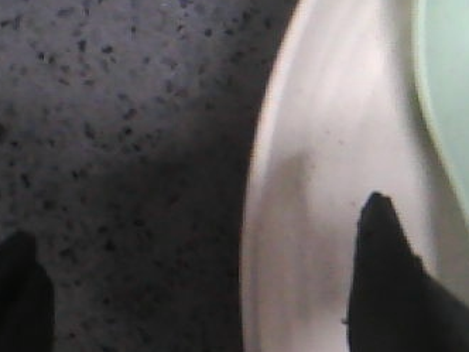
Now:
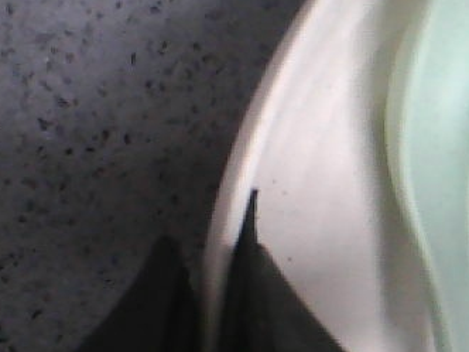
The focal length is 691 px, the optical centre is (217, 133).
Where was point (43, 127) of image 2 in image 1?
[182, 6]
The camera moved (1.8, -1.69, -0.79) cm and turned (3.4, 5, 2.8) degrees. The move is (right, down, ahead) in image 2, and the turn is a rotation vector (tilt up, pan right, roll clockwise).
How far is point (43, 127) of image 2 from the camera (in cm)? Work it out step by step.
Match in image 1: (182, 6)
Lens distortion: small
Without the rotation = (182, 6) rotated by (-3.4, -5, -2.8) degrees = (117, 50)
Shift in y = 50 - 127 = -77 px
Pixels from centre = 50 - 133 = -83 px
Depth = (focal length * move down - pixels from centre * move ahead) / shift = (691 * (-1.69) - (-83) * (-0.79)) / (-77) = (-1167.79 - 65.57) / (-77) = -1233.36 / (-77) = 16.0 cm
